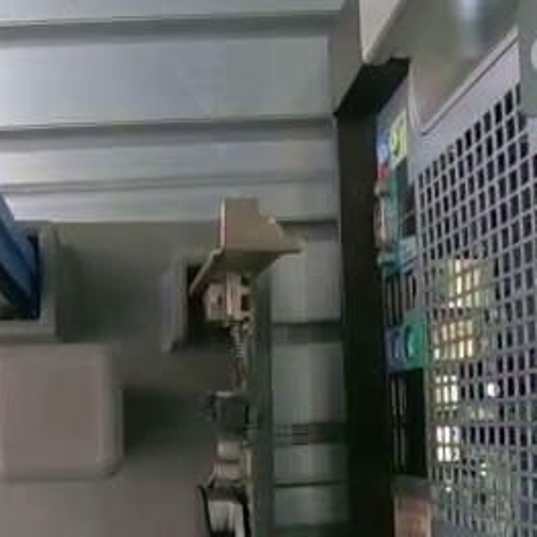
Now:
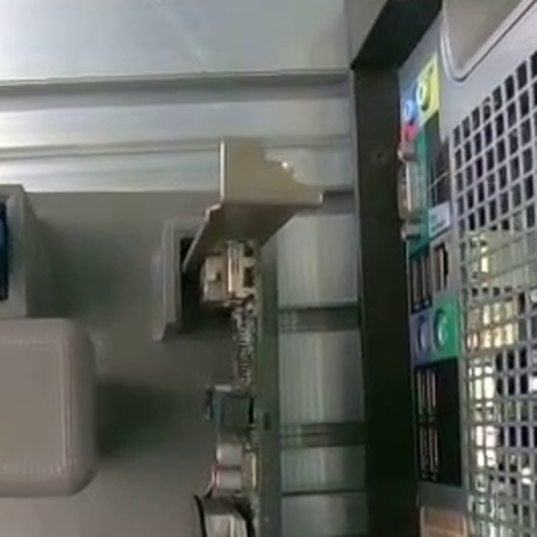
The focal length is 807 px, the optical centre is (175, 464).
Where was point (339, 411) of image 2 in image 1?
[325, 413]
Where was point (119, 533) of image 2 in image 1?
[133, 520]
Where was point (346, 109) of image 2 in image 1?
[330, 149]
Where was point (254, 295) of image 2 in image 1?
[249, 317]
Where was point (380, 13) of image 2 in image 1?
[357, 74]
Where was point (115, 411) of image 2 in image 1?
[134, 413]
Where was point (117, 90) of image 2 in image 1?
[131, 133]
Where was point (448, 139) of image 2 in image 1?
[414, 183]
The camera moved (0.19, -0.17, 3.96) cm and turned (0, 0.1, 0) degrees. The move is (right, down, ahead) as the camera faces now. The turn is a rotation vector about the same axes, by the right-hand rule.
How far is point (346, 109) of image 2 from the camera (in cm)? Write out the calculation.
In image 1: (330, 149)
Lens distortion: small
Without the rotation = (330, 149) rotated by (0, -0.1, 0) degrees = (329, 149)
Disparity in y = 149 - 109 = 40 px
Pixels from centre = 149 - 464 = -315 px
Depth = (focal length * move down - pixels from centre * move ahead) / disparity = (807 * (-0.17) - (-315) * 3.96) / 40 = (-137.19 - (-1247.4)) / 40 = 1110.21 / 40 = 27.8 cm
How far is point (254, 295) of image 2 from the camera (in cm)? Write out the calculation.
In image 1: (249, 317)
Lens distortion: small
Without the rotation = (249, 317) rotated by (0, -0.1, 0) degrees = (248, 317)
Disparity in y = 317 - 295 = 22 px
Pixels from centre = 317 - 464 = -147 px
Depth = (focal length * move down - pixels from centre * move ahead) / disparity = (807 * (-0.17) - (-147) * 3.96) / 22 = (-137.19 - (-582.12)) / 22 = 444.93 / 22 = 20.2 cm
